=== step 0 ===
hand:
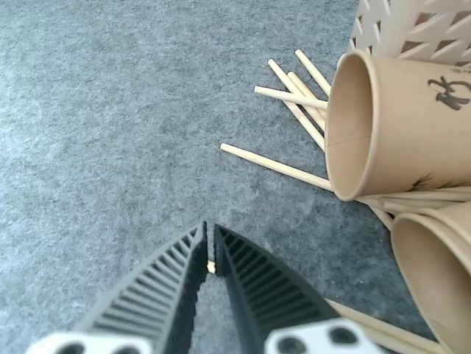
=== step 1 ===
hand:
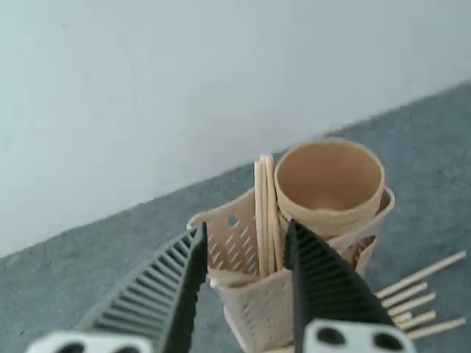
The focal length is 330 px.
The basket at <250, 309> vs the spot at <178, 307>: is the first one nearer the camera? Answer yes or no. no
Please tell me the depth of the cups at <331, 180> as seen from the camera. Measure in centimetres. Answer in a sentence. The z-distance from the camera to the cups at <331, 180> is 27.0cm.
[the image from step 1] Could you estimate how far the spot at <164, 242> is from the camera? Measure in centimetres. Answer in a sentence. In camera coordinates, the spot at <164, 242> has a depth of 43.1cm.
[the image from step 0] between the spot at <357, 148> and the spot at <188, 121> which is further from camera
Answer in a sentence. Between the spot at <357, 148> and the spot at <188, 121>, the more distant from the lens is the spot at <188, 121>.
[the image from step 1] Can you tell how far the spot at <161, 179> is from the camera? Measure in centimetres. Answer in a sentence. The estimated depth of the spot at <161, 179> from the camera is 47.3cm.
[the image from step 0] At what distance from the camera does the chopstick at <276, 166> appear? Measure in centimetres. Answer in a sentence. The chopstick at <276, 166> has a depth from the camera of 21.0cm.
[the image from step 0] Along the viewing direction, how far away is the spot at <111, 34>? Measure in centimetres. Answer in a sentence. The estimated depth of the spot at <111, 34> from the camera is 28.4cm.
